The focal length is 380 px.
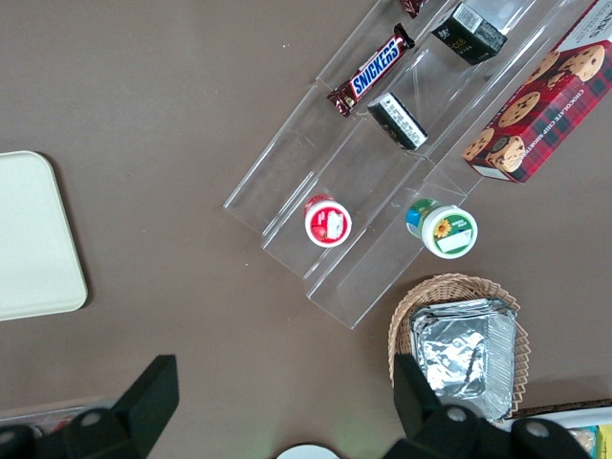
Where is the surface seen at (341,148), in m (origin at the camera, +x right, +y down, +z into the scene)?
(0.046, -0.120, 0.581)

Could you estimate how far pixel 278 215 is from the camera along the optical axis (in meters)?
0.600

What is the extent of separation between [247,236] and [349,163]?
199 millimetres

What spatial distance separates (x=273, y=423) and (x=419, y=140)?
55.5 cm

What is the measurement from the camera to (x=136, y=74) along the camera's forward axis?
0.545 m

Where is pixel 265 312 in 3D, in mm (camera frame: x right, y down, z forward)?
(-78, 144, 639)

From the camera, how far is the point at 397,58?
1.562 feet

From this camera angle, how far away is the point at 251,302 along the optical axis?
634mm

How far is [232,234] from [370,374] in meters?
0.347

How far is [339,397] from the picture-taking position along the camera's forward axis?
681 millimetres

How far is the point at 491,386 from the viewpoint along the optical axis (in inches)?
24.64

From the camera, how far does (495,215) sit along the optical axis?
0.623m

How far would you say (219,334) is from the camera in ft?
2.111

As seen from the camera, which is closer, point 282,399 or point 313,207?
point 313,207

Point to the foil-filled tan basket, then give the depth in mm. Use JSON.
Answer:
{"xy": [460, 343], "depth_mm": 613}

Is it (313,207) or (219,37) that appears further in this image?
(219,37)

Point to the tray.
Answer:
(33, 239)

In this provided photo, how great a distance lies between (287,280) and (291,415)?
0.837ft

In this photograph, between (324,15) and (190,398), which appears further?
(190,398)

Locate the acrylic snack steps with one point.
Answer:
(382,172)
